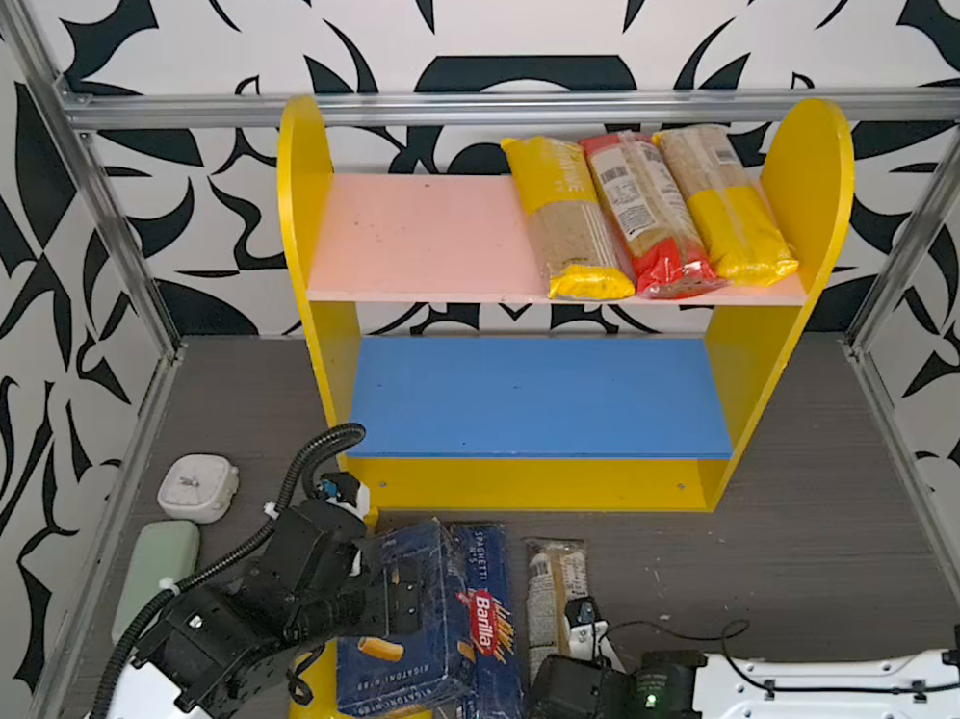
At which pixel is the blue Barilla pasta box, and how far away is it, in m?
(409, 674), 0.770 m
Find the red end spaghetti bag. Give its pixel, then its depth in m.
(652, 217), 0.729 m
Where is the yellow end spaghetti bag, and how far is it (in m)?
(744, 235), 0.719 m
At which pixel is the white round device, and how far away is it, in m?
(194, 487), 1.001 m
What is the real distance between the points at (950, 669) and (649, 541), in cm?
54.2
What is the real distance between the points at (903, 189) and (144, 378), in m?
1.22
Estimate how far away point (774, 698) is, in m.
0.52
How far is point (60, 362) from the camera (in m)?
0.98
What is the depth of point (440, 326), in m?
1.26
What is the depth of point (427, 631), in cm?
79.3
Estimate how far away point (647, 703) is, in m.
0.57
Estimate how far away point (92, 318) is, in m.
1.05
